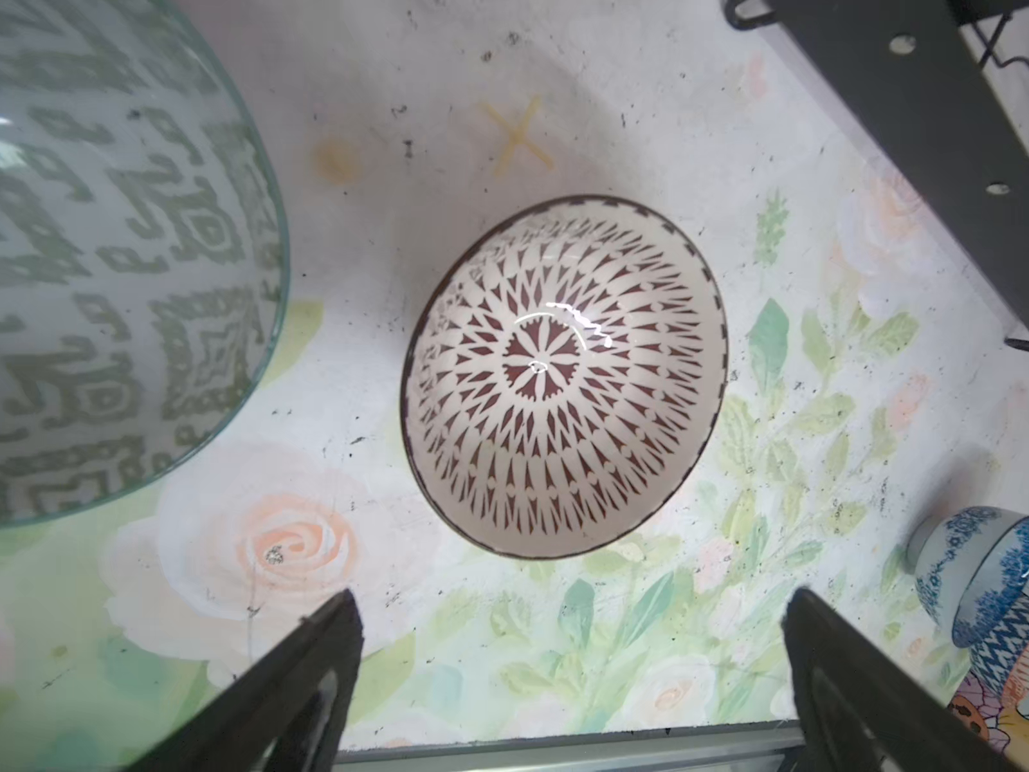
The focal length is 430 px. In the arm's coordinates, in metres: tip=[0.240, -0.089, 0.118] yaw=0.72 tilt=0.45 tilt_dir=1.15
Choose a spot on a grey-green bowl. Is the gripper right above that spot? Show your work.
Grey-green bowl: pixel (107, 267)
Spot straight below the gripper: (486, 459)
Offset right in the image ≈ -0.099 m
Offset up in the image ≈ 0.067 m
Image right, in the arm's axes = (cos(yaw), sin(yaw)) = (cos(0.72), sin(0.72)) = (0.752, 0.659)
Image up, in the arm's axes = (-sin(yaw), cos(yaw)) = (-0.659, 0.752)
Move = offset right · image right + offset up · image up = -0.099 · (0.752, 0.659) + 0.067 · (-0.659, 0.752) = (-0.119, -0.015) m
Target = tip + move = (0.240, -0.089) + (-0.119, -0.015) = (0.121, -0.104) m
Distance to move = √((-0.119)² + (-0.015)²) = 0.120 m
Lined up (within 0.02 m)? 0.120 ≥ 0.02, so no
